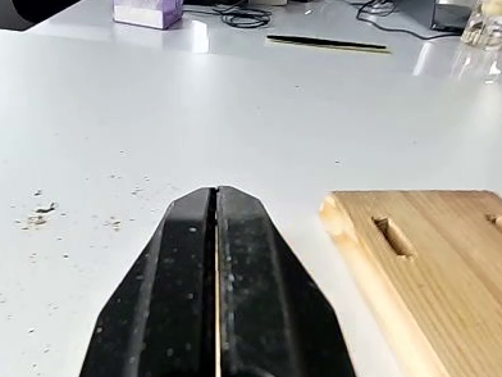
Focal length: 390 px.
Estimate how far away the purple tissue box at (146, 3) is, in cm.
71.1
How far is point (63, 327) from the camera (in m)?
0.209
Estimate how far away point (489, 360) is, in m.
0.185
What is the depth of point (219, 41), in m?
0.669
